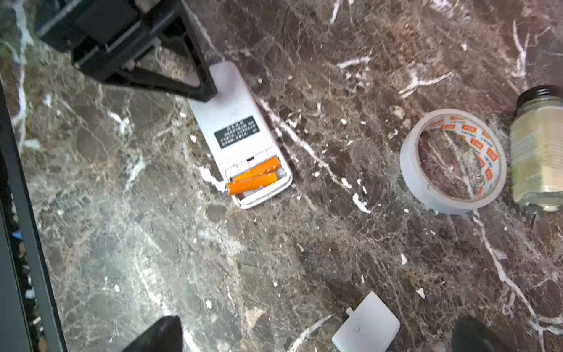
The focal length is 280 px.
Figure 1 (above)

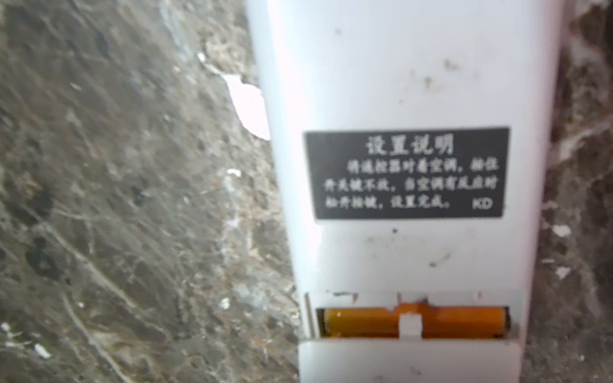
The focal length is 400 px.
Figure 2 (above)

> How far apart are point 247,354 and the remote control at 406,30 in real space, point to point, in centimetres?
10.2 cm.
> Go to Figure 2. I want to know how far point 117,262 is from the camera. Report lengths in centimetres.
12.4 cm.
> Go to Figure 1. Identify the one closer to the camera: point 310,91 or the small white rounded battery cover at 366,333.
The small white rounded battery cover at 366,333.
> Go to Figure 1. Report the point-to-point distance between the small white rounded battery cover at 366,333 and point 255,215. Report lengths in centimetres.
12.6 cm.
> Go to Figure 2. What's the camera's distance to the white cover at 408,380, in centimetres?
8.2 cm.
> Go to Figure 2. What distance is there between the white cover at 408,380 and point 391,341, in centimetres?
0.9 cm.
